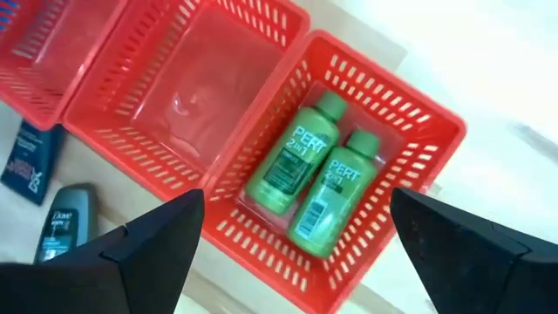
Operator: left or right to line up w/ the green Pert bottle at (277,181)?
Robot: For the green Pert bottle at (277,181), it's left.
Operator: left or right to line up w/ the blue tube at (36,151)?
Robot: For the blue tube at (36,151), it's left.
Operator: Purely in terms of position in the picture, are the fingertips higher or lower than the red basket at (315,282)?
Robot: The fingertips are higher in the picture.
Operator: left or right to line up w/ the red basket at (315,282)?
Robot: For the red basket at (315,282), it's right.
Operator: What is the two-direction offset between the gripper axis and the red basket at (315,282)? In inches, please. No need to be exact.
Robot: In the tool frame, pointing the fingers straight at the red basket at (315,282) calls for a shift of 1 in right and 4 in down.
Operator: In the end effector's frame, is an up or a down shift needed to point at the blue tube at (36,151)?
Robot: To aim directly at the blue tube at (36,151), the end effector must shift, in its own frame, down.
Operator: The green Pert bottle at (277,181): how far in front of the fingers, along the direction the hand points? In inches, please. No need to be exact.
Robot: The green Pert bottle at (277,181) is 4 in ahead.
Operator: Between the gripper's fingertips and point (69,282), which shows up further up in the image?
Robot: In the image, the gripper's fingertips appear further up.
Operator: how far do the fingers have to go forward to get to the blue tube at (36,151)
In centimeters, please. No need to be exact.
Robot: 13 cm ahead.
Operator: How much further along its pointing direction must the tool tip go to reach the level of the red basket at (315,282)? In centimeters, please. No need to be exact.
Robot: Approximately 6 cm.
